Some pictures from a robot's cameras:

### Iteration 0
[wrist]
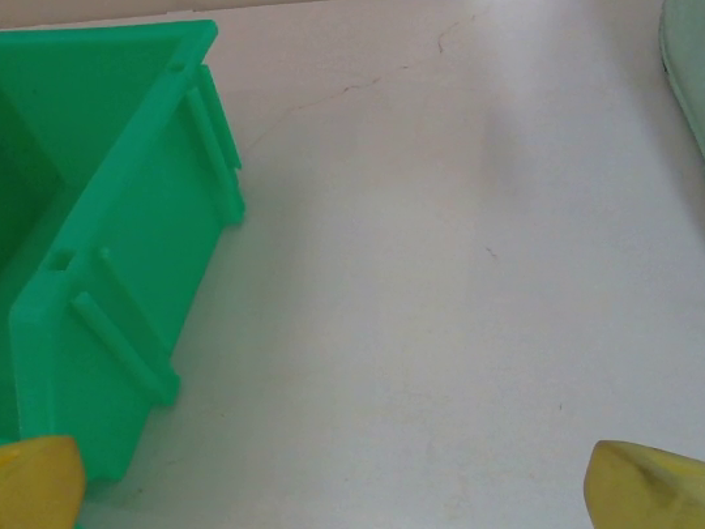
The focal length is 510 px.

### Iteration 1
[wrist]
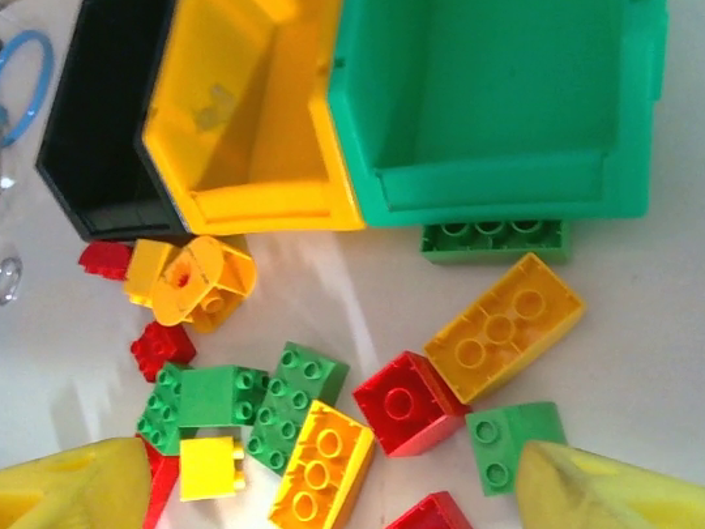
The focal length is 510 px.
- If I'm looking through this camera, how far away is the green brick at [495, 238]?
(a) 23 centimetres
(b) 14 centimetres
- a
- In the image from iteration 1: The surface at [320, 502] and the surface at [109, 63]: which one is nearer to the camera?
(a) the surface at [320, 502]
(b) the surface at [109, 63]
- a
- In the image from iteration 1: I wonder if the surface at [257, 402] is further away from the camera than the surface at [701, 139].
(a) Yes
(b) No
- a
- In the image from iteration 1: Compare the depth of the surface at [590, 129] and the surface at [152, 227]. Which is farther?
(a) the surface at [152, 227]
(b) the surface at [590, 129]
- a
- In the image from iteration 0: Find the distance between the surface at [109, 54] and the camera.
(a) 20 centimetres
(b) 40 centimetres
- a
